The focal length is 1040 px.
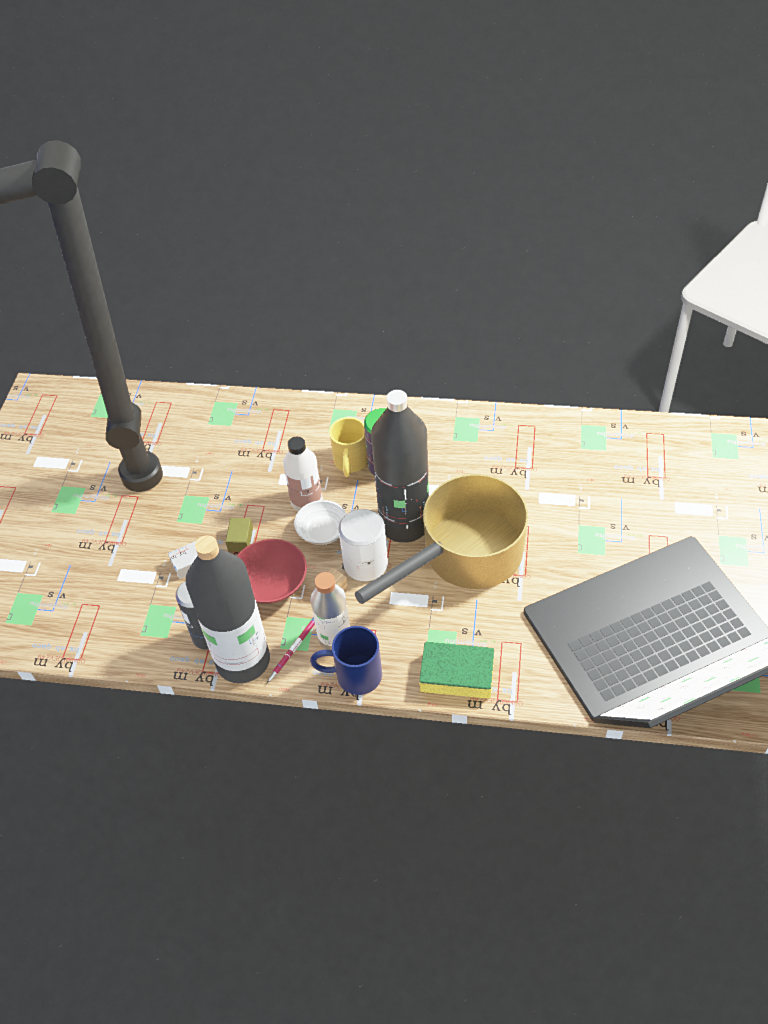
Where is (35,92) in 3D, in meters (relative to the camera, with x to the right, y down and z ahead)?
(-1.483, -1.785, 4.427)

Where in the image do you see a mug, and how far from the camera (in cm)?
(348,445), 182.3 cm

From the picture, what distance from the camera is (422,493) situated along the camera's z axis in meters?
1.697

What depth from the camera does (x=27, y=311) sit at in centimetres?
356.1

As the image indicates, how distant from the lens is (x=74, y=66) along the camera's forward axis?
14.899ft

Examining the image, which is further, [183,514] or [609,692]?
[183,514]

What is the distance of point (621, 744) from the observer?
2.483 meters

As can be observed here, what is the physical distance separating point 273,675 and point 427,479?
399 mm

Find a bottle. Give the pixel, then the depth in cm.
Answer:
[328, 609], 156.5 cm

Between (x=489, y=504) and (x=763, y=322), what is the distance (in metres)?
1.284

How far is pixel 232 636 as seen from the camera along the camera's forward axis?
4.986 ft

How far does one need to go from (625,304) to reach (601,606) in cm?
199.5

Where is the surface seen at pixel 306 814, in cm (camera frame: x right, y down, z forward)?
(-18.0, 70.3, 241.8)

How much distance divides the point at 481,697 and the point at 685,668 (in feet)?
1.034

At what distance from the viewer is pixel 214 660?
1605 millimetres

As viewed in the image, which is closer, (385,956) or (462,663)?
(462,663)

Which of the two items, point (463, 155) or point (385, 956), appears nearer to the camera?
point (385, 956)

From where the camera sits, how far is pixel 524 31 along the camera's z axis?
4.520 m

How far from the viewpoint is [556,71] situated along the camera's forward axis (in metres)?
4.311
